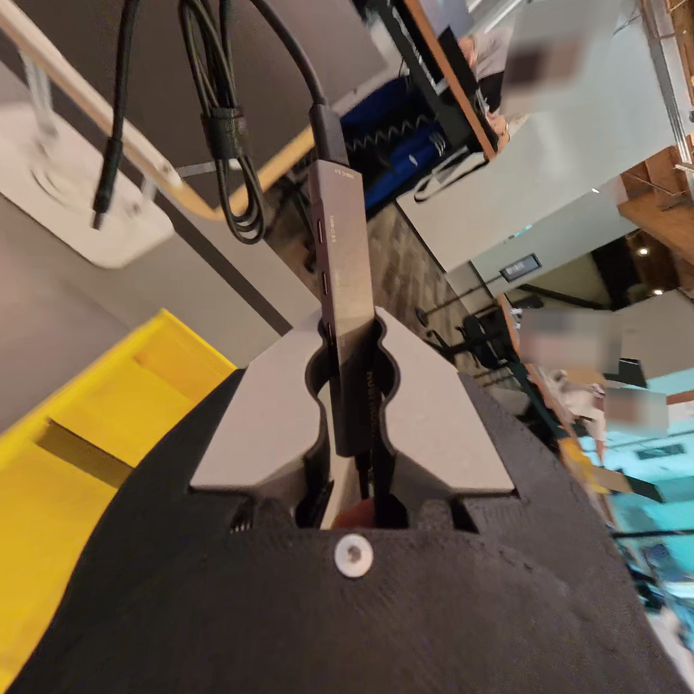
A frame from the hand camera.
<question>Roughly how far is the counter seen at (50, 289) from the grey hub seen at (344, 289) in the actual scene? Roughly is fine.</question>
<answer>About 44 cm.</answer>
<question>please estimate depth for the grey hub seen at (344, 289)
Roughly is fine.</question>
<answer>About 11 cm.</answer>
<question>which one closer to camera, the counter seen at (50, 289) or the point at (2, 442)?</question>
<answer>The point at (2, 442).</answer>
<question>From where the camera stands, is the point at (521, 653) or the point at (125, 496) closer?</question>
<answer>The point at (521, 653).</answer>
<question>Determine whether the point at (21, 351) is positioned farther from the camera than the point at (366, 6).</question>
<answer>No.</answer>
<question>Estimate depth: the point at (613, 656). Roughly is fine.</question>
<answer>About 4 cm.</answer>
<question>Now find how far the point at (125, 496) is from the point at (366, 6). Roughly is fine.</question>
<answer>About 341 cm.</answer>
<question>How far does the point at (514, 427) lie from the point of view of this shot? Roughly is fine.</question>
<answer>About 8 cm.</answer>
